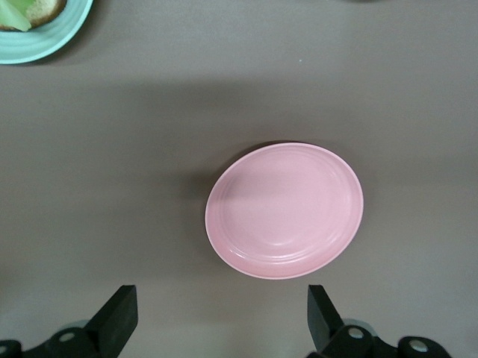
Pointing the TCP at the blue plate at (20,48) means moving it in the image up.
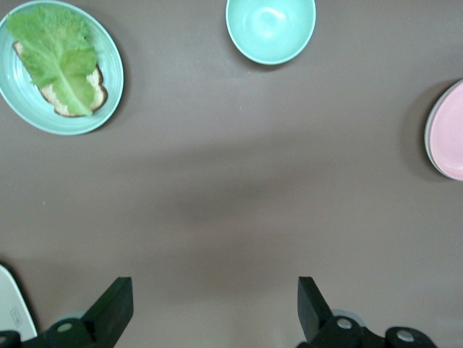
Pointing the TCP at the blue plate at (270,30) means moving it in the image up.
